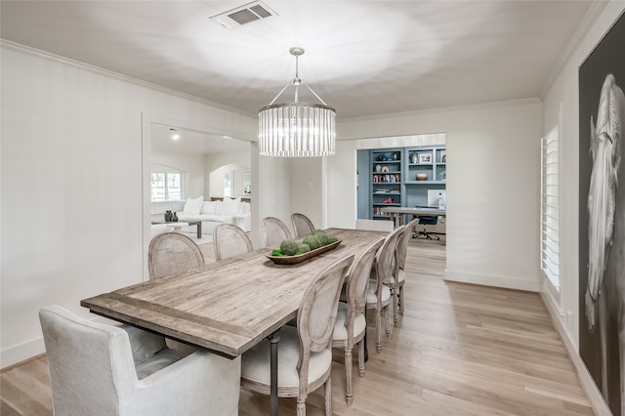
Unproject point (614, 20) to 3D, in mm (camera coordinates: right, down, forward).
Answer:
(1530, -952, 1660)

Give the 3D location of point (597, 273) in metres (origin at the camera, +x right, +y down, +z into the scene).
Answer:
(1.57, 0.36, 1.81)

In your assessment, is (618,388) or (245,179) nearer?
(618,388)

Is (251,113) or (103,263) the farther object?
(251,113)

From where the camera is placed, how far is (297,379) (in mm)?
1499

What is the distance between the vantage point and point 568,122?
2.59 metres

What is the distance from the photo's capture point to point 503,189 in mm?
4238

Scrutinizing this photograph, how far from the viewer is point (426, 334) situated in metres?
2.93

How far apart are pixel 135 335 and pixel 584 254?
8.82 feet

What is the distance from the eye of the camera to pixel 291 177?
5766 millimetres

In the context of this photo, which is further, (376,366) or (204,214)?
(204,214)

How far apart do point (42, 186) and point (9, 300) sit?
0.89 metres

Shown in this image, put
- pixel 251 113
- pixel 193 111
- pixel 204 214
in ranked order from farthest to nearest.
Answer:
1. pixel 204 214
2. pixel 251 113
3. pixel 193 111

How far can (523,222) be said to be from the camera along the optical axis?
415 centimetres

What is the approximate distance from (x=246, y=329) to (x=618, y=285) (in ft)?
5.55

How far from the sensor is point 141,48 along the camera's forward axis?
2.48 m

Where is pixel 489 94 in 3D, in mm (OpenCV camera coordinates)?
(2049, -1315, 3791)

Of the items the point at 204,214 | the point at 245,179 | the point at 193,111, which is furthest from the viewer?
the point at 245,179

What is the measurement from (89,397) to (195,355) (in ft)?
1.17

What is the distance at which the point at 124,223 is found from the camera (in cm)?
322

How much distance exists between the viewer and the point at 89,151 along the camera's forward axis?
2.93 m

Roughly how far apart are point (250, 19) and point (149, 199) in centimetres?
219

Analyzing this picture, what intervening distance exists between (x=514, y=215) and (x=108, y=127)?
4.70 meters
